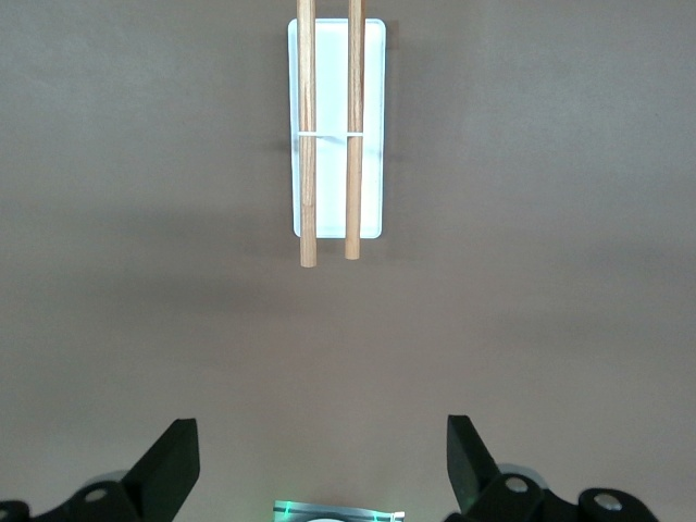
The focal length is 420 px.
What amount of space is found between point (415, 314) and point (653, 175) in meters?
0.323

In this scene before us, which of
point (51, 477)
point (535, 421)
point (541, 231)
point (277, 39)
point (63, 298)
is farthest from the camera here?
point (51, 477)

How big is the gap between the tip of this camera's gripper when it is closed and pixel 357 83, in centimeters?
30.3

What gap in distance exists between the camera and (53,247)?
0.526 metres

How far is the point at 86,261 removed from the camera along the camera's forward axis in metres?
0.530

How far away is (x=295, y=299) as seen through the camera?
539 mm

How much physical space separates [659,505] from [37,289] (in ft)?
3.000

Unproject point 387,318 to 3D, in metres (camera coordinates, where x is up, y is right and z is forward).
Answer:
(-0.067, 0.047, 0.543)

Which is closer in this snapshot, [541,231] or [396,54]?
[396,54]

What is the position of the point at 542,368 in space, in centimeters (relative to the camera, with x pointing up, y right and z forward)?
(-13.6, 25.3, 55.7)

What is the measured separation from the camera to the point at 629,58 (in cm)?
45.6

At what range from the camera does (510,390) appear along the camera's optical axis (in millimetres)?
567

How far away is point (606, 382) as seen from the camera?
1.838 ft

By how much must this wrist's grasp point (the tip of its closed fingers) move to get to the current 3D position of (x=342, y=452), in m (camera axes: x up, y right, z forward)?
(-0.205, -0.003, 0.434)

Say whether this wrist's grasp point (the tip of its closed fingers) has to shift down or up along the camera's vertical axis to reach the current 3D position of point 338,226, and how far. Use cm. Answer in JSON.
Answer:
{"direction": "up", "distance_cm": 10.8}

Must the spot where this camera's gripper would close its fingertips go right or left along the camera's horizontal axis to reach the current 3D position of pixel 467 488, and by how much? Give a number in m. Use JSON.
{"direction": "right", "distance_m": 0.044}

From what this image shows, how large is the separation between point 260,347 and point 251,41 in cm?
36.8

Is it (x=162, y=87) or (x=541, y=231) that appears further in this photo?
(x=541, y=231)

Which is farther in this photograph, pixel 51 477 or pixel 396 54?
pixel 51 477

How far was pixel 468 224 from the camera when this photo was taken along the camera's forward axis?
0.508 meters

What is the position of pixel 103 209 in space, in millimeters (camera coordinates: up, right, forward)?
(69, -303, 513)

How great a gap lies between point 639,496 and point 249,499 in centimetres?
57.1

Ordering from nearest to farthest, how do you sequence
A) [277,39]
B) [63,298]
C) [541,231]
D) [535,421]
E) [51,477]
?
[277,39] < [541,231] < [63,298] < [535,421] < [51,477]

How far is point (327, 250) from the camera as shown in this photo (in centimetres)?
52.1

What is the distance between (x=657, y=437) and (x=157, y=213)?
0.732m

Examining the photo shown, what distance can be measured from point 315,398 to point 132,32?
1.622 ft

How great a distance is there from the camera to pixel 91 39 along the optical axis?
18.27 inches
